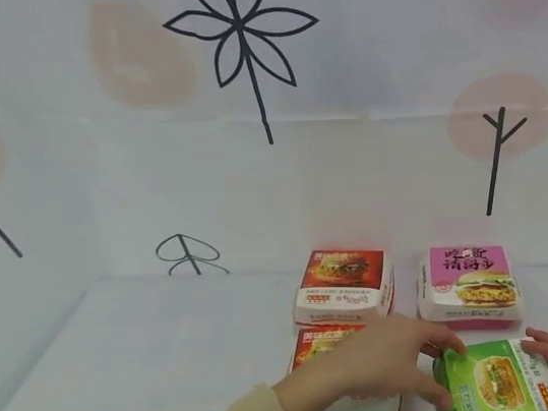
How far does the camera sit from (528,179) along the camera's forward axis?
52.3 cm

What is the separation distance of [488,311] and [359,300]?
0.510 ft

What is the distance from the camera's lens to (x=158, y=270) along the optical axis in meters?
0.773

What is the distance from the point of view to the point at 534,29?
1.339 ft

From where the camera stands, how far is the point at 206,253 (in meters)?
0.730

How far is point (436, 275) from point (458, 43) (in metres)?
0.310

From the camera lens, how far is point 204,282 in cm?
76.0

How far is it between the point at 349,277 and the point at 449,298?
0.422ft

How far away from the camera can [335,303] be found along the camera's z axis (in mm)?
579

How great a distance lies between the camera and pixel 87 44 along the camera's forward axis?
52.6 centimetres

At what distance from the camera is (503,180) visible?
1.736 ft

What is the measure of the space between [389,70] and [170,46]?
21.4 centimetres

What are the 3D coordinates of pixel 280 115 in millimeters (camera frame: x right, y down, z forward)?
(9, -108, 534)

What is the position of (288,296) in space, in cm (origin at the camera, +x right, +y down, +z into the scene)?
(2.3, 14.3, 70.0)

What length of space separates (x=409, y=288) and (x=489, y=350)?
0.594 ft

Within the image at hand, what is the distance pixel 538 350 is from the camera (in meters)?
0.448

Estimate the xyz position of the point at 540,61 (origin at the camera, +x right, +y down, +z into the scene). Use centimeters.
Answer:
(26.1, -16.1, 42.6)
